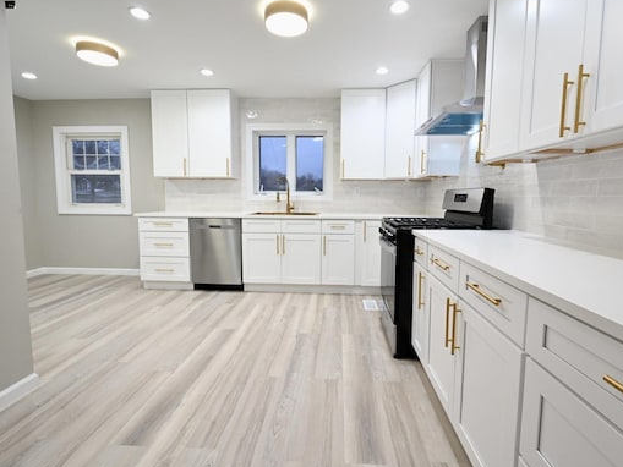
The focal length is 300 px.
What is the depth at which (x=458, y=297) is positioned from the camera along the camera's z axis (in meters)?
1.32

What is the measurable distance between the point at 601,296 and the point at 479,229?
4.70 feet

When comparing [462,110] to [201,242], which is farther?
[201,242]

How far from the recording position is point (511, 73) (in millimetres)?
1456

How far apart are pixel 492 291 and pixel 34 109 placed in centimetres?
592

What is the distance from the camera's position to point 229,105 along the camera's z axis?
3.67 metres

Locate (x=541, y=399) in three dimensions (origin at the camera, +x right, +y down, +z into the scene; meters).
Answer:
(0.61, 0.44, 0.78)

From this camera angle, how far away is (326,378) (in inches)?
75.6

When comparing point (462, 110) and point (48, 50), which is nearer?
point (462, 110)

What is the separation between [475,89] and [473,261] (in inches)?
62.2

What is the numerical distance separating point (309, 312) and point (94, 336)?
181cm

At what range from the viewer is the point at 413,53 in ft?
8.42

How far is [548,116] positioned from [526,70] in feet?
1.01

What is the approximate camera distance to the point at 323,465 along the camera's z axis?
131cm

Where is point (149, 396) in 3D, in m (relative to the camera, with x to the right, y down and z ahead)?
(-0.92, 0.93, 1.79)

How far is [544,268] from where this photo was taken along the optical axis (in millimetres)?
971

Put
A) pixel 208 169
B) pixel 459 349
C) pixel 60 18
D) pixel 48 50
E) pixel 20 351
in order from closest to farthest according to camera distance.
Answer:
pixel 459 349
pixel 20 351
pixel 60 18
pixel 48 50
pixel 208 169

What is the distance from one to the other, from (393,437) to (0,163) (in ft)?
8.18

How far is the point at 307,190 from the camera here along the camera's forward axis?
13.5ft

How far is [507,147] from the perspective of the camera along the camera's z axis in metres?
1.49

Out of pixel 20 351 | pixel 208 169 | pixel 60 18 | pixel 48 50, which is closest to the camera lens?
pixel 20 351

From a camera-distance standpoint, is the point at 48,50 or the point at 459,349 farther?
the point at 48,50

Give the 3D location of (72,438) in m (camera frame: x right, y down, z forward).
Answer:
(-1.13, 0.97, 1.51)
